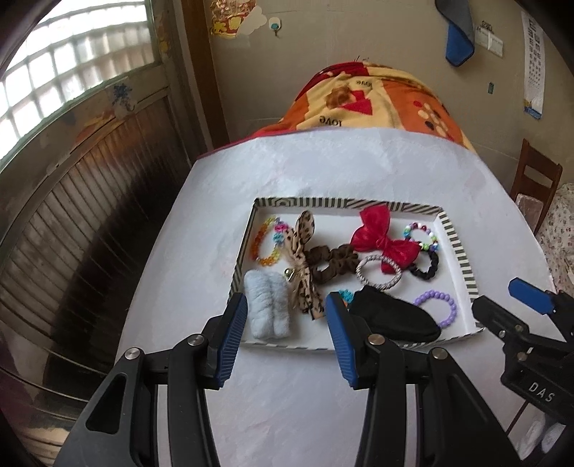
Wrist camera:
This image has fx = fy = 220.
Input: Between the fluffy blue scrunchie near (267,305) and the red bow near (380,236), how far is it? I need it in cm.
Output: Somewhere around 18.8 centimetres.
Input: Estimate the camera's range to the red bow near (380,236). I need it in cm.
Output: I'd say 30.1 centimetres.
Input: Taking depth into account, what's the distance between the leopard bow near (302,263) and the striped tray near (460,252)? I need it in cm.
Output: Approximately 24.5 centimetres.
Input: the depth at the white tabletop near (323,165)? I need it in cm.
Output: 39.7 centimetres.
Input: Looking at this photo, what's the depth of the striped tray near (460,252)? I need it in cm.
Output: It's 25.9 centimetres away.
